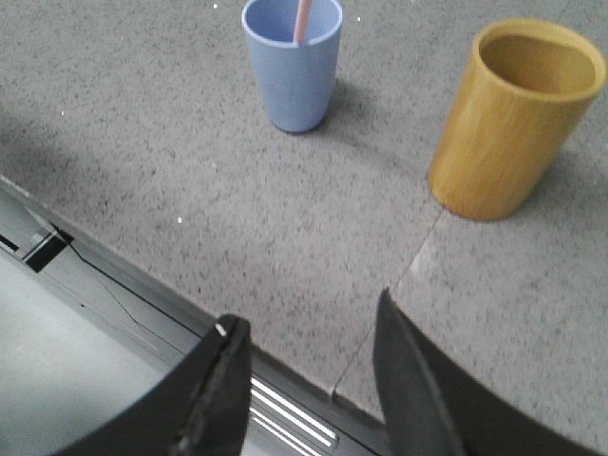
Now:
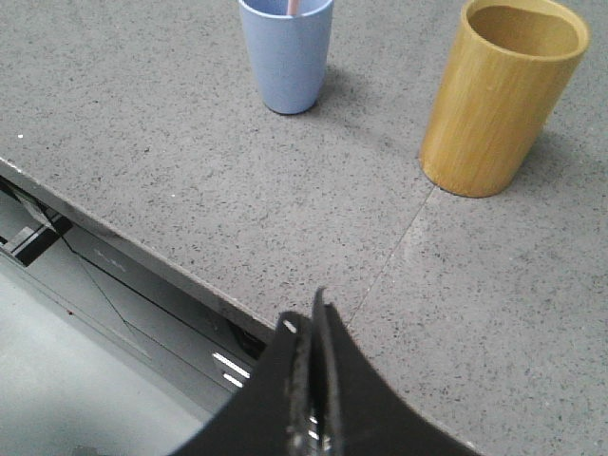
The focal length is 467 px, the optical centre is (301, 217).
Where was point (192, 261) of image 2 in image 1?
[199, 289]
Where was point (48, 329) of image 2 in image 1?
[62, 322]
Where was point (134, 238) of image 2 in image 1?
[141, 265]
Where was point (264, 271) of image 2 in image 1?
[271, 299]
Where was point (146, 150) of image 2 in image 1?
[152, 172]
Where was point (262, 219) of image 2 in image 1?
[269, 245]
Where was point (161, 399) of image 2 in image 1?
hidden
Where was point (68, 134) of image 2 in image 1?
[75, 155]
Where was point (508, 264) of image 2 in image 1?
[518, 292]
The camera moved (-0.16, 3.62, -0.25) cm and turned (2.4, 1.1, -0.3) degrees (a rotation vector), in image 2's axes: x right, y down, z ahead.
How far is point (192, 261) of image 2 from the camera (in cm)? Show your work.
Same point in image 1: (199, 289)
Lens distortion: small
With the camera's turn undone = (199, 289) rotated by (-2.4, -1.1, 0.3) degrees = (188, 309)
Shift in y = 309 - 261 = 48 px
Pixels from centre = 309 - 217 = 92 px
Depth = (focal length * move down - pixels from centre * move ahead) / shift = (467 * 3.62 - 92 * (-0.25)) / 48 = (1690.54 - (-23)) / 48 = 1713.54 / 48 = 35.7 cm
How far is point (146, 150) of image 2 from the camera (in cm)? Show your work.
Same point in image 1: (152, 172)
Lens distortion: small
With the camera's turn undone = (152, 172) rotated by (-2.4, -1.1, 0.3) degrees = (143, 191)
Shift in y = 191 - 150 = 41 px
Pixels from centre = 191 - 217 = -26 px
Depth = (focal length * move down - pixels from centre * move ahead) / shift = (467 * 3.62 - (-26) * (-0.25)) / 41 = (1690.54 - 6.5) / 41 = 1684.04 / 41 = 41.1 cm
